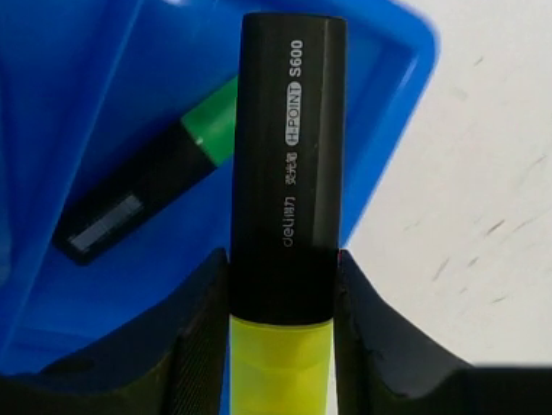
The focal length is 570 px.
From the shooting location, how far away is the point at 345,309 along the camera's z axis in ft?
0.341

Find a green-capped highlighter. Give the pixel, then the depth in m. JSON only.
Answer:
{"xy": [155, 183], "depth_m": 0.238}

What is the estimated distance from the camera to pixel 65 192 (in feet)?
0.771

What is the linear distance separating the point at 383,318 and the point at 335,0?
103mm

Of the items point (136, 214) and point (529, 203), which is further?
point (529, 203)

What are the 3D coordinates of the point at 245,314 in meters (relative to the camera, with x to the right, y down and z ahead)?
(-0.007, 0.025, 0.135)

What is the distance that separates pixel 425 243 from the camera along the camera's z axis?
0.333 m

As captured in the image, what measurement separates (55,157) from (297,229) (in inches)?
5.49

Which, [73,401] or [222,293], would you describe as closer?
[73,401]

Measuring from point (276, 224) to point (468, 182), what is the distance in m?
0.225

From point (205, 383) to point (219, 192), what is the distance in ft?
0.575

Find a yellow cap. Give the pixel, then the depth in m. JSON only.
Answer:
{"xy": [280, 379], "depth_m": 0.135}

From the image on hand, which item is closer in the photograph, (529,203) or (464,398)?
(464,398)

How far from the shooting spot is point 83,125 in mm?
229

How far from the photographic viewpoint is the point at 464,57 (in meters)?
0.288

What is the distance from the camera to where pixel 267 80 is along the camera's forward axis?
0.130 meters

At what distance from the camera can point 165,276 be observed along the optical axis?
276 mm

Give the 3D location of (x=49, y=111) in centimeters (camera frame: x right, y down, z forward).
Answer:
(-8.8, -3.8, 22.5)

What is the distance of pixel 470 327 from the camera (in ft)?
1.248
